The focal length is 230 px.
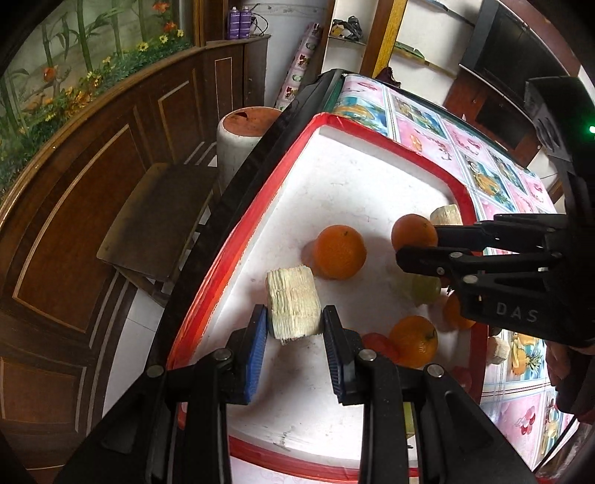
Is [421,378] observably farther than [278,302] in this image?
No

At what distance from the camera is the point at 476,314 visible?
0.215ft

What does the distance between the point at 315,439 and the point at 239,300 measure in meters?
0.100

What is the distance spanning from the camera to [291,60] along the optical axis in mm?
1139

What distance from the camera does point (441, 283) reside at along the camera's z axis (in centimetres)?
15.0

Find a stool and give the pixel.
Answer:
(156,220)

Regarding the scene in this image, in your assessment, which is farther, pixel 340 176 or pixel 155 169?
pixel 155 169

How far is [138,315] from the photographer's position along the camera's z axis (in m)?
0.774

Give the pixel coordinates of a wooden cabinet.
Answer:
(93, 231)

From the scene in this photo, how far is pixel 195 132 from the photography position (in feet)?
3.296

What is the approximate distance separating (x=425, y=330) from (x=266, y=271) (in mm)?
108

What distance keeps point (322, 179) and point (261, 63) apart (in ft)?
4.909

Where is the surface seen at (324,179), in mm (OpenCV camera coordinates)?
(26, -67, 202)

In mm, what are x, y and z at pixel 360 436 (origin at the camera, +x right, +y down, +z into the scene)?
(41, 115, 105)

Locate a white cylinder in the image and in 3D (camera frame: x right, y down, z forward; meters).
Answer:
[242,142], at (-0.155, -0.321, 0.603)

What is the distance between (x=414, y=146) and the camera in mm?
285

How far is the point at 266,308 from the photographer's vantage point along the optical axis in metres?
0.117

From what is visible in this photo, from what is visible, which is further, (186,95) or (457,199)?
(186,95)

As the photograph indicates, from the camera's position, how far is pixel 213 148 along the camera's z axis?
1216 mm

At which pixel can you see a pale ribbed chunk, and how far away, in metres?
[294,302], 0.107 metres

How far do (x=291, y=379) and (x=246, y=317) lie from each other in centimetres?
4.6
